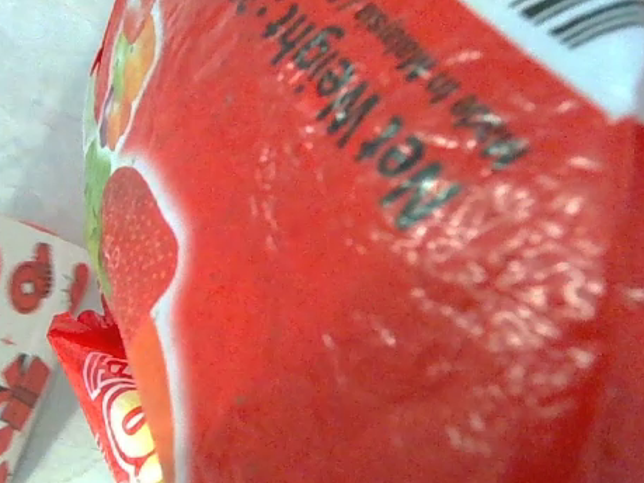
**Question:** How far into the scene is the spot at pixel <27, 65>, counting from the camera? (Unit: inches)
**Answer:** 19.8 inches

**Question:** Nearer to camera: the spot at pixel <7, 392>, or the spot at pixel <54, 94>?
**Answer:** the spot at pixel <7, 392>

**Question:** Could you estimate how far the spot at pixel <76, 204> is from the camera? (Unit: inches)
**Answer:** 17.4 inches

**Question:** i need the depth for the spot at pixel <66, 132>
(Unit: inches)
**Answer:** 18.4 inches

